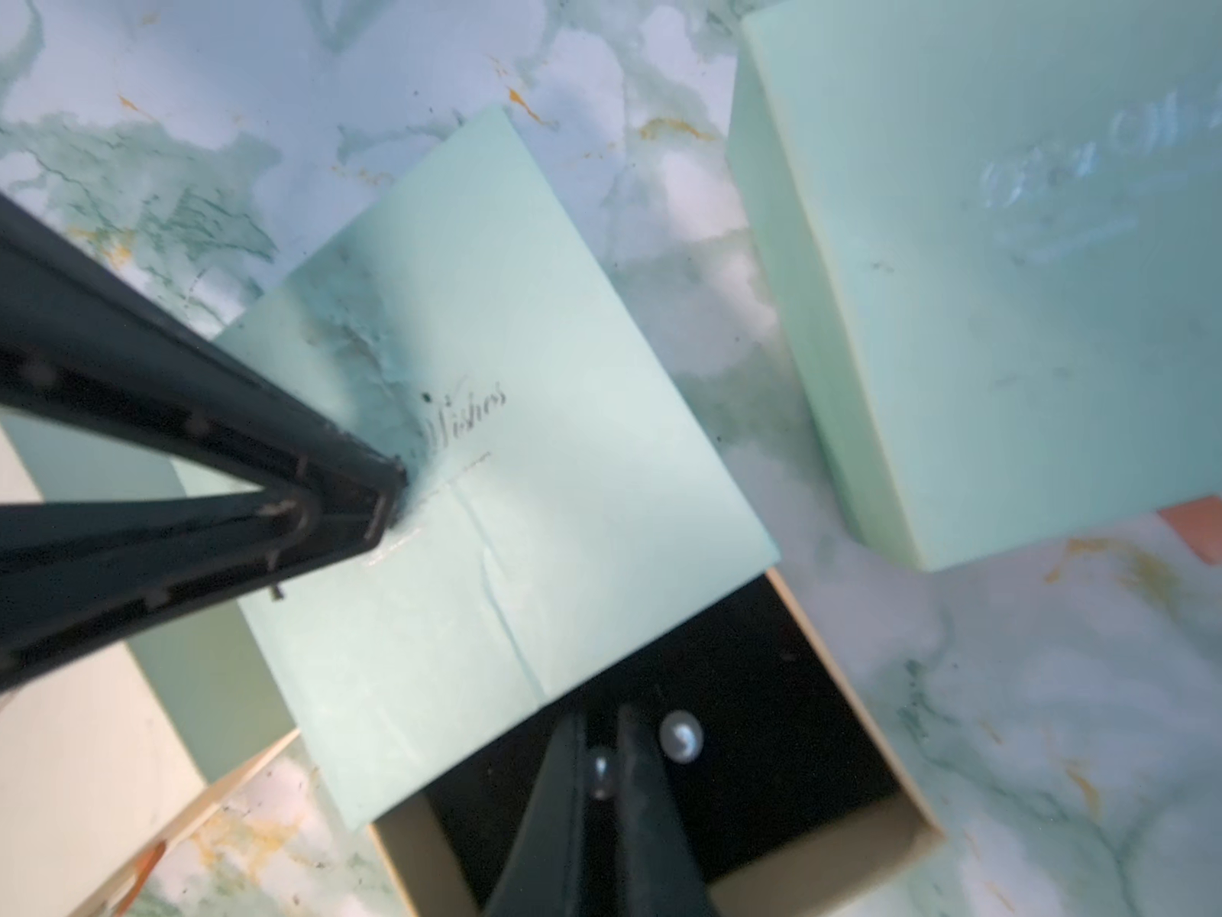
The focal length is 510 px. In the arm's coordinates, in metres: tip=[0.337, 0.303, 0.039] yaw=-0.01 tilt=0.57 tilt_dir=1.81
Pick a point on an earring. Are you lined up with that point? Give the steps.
Earring: at (600, 774)
Where the gripper would land: (583, 742)
Offset right in the image ~ 0.005 m
Offset up in the image ~ 0.003 m
Image right, in the arm's axes = (cos(yaw), sin(yaw)) = (cos(-0.01), sin(-0.01)) = (1.000, -0.010)
Image up, in the arm's axes = (-sin(yaw), cos(yaw)) = (0.010, 1.000)
Move = offset right * image right + offset up * image up = 0.005 * (1.000, -0.010) + 0.003 * (0.010, 1.000) = (0.005, 0.003) m
New position = tip + move = (0.337, 0.303) + (0.005, 0.003) = (0.342, 0.306) m
Length of the move = sqrt(0.005**2 + 0.003**2) = 0.006 m
Lined up (within 0.02 m)? 0.006 < 0.02, so yes
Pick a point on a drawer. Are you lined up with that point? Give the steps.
Drawer: at (851, 857)
Where the gripper would land: (583, 742)
Offset right in the image ~ 0.044 m
Offset up in the image ~ -0.012 m
Image right, in the arm's axes = (cos(yaw), sin(yaw)) = (cos(-0.01), sin(-0.01)) = (1.000, -0.010)
Image up, in the arm's axes = (-sin(yaw), cos(yaw)) = (0.010, 1.000)
Move = offset right * image right + offset up * image up = 0.044 * (1.000, -0.010) + (-0.012) * (0.010, 1.000) = (0.044, -0.012) m
New position = tip + move = (0.337, 0.303) + (0.044, -0.012) = (0.381, 0.291) m
Length of the move = sqrt(0.044**2 + (-0.012)**2) = 0.046 m
Lined up (within 0.02 m)? 0.046 >= 0.02, so no
